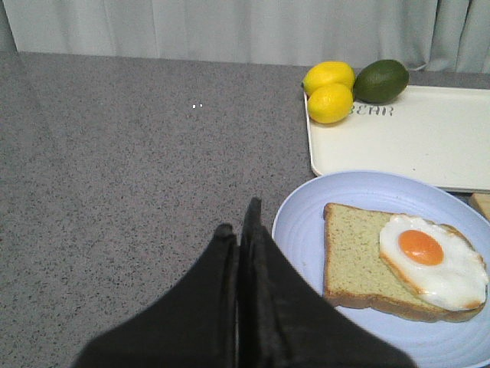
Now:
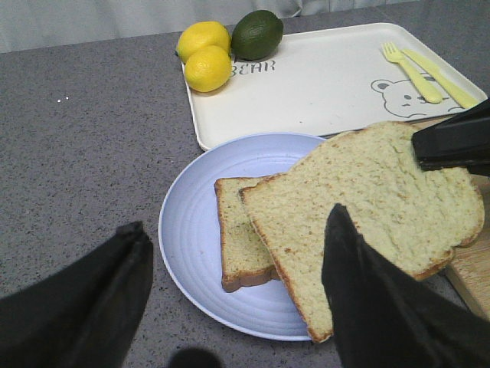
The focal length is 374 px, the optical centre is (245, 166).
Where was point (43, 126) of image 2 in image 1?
[179, 125]
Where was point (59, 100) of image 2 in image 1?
[194, 106]
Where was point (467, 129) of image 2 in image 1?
out of view
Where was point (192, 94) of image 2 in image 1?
[310, 123]
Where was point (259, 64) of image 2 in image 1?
[377, 107]
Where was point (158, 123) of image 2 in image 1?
[276, 142]
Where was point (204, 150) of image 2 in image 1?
[316, 174]
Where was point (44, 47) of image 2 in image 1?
[187, 59]
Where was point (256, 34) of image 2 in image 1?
[381, 79]
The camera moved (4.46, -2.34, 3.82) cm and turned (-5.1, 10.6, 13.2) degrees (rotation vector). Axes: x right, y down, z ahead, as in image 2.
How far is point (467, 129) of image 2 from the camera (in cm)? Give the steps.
In image 1: out of view, so can't triangulate
Depth ≈ 24.7 cm
